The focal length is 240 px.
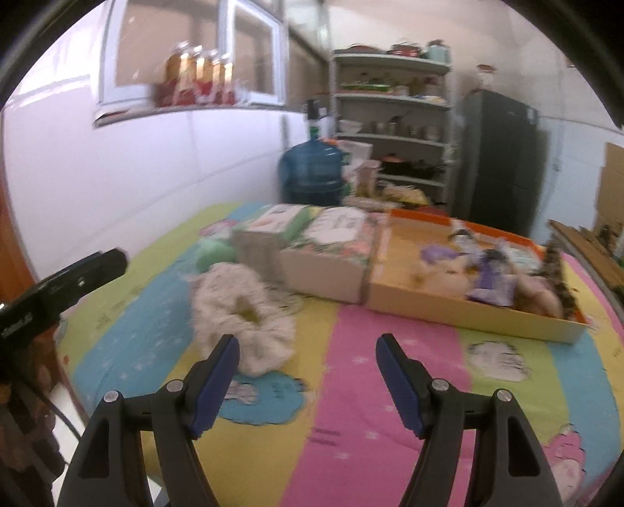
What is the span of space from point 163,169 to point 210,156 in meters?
0.171

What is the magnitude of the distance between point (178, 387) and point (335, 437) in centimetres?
11.7

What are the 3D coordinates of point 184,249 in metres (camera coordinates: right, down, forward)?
(-0.214, -0.039, 0.371)

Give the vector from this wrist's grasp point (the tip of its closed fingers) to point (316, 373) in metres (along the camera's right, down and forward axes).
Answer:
(0.005, 0.044, 0.051)

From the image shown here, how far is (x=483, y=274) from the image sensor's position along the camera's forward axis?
0.198 metres

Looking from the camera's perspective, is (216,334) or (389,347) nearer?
(389,347)

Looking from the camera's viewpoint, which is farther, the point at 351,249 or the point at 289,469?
the point at 351,249

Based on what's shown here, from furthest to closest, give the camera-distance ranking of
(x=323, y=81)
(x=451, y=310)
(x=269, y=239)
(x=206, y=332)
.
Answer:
(x=323, y=81), (x=269, y=239), (x=451, y=310), (x=206, y=332)

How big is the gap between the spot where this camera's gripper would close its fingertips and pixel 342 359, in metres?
0.076

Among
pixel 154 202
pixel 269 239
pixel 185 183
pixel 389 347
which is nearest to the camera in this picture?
pixel 389 347

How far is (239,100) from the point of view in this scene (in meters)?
0.595

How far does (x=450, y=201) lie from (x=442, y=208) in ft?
0.858

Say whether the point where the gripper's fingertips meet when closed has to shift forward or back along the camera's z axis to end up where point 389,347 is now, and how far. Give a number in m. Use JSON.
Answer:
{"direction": "back", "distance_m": 0.032}

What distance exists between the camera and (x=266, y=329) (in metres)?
0.195

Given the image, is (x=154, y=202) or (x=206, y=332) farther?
(x=154, y=202)

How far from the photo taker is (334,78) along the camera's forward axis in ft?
4.765

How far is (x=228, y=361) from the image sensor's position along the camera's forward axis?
0.097 metres

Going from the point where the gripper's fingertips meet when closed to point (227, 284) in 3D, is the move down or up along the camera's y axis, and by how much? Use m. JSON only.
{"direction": "up", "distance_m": 0.026}

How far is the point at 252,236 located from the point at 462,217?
2.065m

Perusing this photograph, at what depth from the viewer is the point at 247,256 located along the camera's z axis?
0.893ft

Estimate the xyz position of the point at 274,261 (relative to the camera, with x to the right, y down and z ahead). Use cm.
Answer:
(-3.8, -1.1, 26.2)

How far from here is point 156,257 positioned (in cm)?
35.8

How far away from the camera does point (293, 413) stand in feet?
0.497

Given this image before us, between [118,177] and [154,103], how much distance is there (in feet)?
0.819

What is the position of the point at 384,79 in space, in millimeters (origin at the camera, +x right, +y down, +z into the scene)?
(687, -1758, 1578)

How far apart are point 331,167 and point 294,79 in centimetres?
90.8

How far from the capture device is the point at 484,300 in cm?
18.2
